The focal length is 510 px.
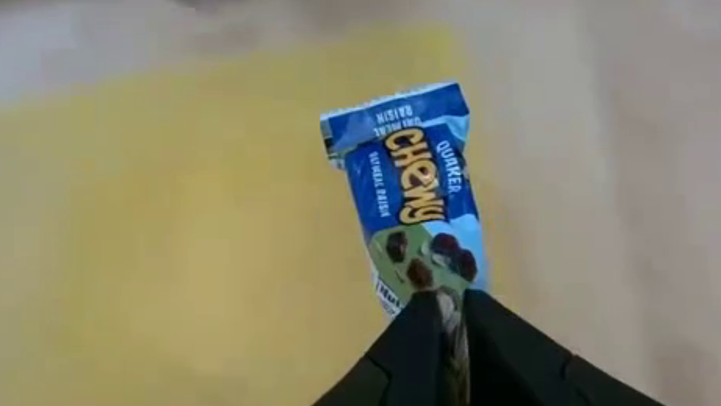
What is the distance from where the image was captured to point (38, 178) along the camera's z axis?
1.105 ft

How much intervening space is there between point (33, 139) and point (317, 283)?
228mm

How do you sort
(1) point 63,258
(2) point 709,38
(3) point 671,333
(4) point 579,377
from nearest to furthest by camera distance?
(4) point 579,377 < (3) point 671,333 < (2) point 709,38 < (1) point 63,258

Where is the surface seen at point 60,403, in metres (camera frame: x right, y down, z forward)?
(-0.162, 0.109, 0.280)

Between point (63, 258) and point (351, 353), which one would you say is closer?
point (351, 353)

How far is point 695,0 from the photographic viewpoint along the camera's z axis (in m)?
0.262

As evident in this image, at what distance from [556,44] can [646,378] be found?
0.179 metres

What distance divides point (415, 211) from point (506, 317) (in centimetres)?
4.0

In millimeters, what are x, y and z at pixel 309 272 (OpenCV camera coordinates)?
(-26, 36, 266)

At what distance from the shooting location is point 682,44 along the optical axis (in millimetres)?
256

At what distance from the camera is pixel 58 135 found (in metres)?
0.345

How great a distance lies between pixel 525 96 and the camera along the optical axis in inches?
10.60

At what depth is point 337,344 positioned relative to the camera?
24.9 centimetres

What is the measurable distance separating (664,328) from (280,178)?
208 mm

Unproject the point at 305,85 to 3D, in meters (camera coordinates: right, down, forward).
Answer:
(-0.032, -0.070, 0.307)

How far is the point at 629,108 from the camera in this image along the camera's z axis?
25.2cm

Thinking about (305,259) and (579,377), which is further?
(305,259)

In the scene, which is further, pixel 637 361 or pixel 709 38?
pixel 709 38

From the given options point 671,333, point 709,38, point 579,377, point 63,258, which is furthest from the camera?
point 63,258

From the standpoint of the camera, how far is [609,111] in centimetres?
25.4

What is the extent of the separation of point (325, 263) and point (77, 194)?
0.558 feet

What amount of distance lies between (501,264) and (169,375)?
181 millimetres

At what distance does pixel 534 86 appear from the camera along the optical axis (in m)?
0.270
